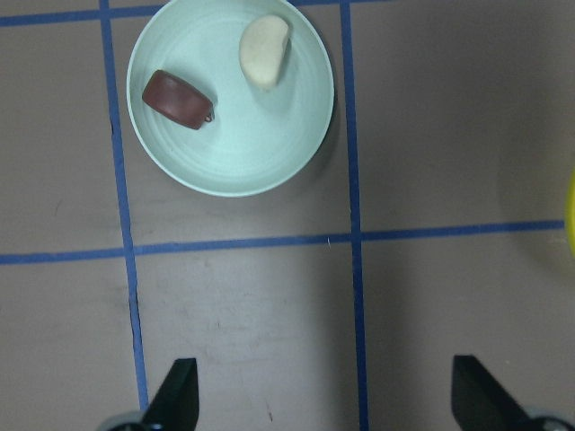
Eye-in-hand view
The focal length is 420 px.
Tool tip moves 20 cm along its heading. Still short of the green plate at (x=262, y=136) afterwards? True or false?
true
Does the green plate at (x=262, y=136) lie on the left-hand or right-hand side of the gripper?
left
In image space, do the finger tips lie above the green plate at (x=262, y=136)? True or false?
false
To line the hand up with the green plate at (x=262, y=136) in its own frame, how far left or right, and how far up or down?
4.1 cm left / 11.1 cm up
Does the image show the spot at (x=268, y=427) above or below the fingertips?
below
